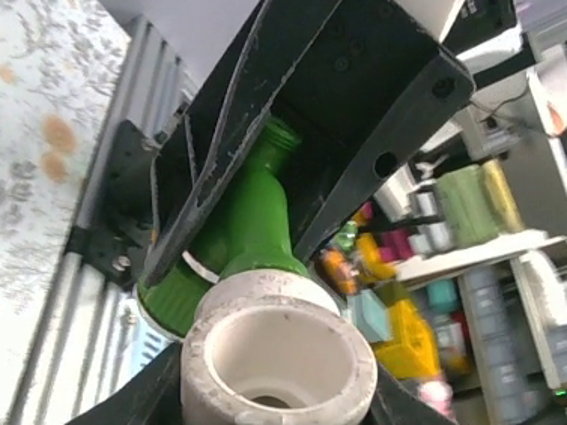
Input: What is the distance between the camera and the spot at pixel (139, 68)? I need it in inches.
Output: 29.0 inches.
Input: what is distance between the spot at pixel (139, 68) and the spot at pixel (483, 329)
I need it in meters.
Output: 3.990 meters.
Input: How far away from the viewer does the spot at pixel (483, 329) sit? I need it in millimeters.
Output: 4222 millimeters.
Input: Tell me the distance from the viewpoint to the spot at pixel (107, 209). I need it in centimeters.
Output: 55.7 centimeters.
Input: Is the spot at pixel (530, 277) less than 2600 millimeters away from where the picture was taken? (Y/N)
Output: N.
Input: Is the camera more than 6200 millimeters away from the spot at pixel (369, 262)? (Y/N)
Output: N.
